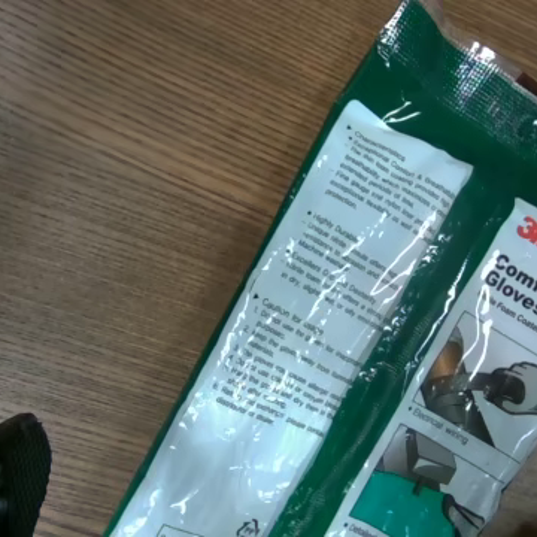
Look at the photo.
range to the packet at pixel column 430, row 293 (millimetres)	175
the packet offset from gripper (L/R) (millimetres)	right: 47
